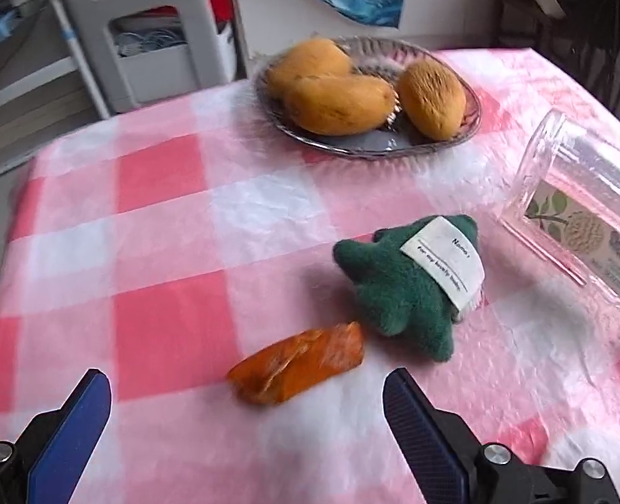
[request] camera distance: the spot at pixel (x=217, y=28) less than the spot at pixel (x=37, y=109)? (yes/no)
[reply] Yes
[request] Which is the far one, the spot at pixel (x=517, y=224) or the orange wrapper at (x=297, y=364)?
[reply] The spot at pixel (x=517, y=224)
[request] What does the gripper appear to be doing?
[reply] It seems to be reaching with open jaws to pick up the shiny orange-brown item on the table.
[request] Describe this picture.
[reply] A gripper reaches over a table with a red and white checked cloth, which holds a shiny orange-brown item, a green plush toy with a white label, a clear container on its side and a dish of yellow fruit.
[request] I want to know how far the spot at (x=185, y=214) is from the camera. Measure in inches. A rough figure will do.
[reply] 8 inches
[request] How far away from the viewer does the spot at pixel (x=175, y=62) sit, in inches? A rough figure will do.
[reply] 34 inches
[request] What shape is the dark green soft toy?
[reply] It is shaped roughly like a star, with stubby rounded points.
